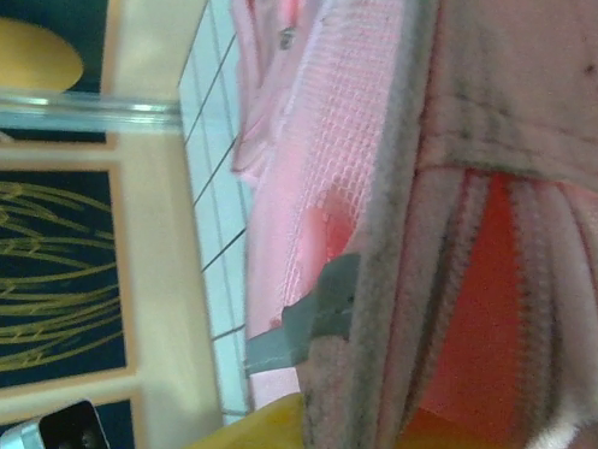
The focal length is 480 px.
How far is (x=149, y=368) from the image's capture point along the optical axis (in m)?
0.694

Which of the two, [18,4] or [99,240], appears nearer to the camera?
[18,4]

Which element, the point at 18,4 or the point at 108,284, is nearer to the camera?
the point at 18,4

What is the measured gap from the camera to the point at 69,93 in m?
0.744

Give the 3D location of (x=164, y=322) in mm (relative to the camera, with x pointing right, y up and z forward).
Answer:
(-203, -148, 723)

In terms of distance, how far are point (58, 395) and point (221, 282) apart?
27.5 centimetres

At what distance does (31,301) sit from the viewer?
0.665 m

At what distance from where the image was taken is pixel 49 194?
0.719 m

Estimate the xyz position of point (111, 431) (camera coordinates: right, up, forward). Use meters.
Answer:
(-0.258, -0.285, 0.652)

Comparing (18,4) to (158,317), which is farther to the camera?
(158,317)

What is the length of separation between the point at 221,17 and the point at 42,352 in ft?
1.623

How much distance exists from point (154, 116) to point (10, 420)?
19.23 inches

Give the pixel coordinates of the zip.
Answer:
(463, 240)

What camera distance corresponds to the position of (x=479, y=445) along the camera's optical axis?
0.066 meters

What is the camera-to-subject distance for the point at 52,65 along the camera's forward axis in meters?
0.679

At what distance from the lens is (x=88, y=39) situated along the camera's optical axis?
641 millimetres

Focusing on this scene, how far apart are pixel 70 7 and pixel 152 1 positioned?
0.095m

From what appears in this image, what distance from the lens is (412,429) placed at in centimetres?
7.2
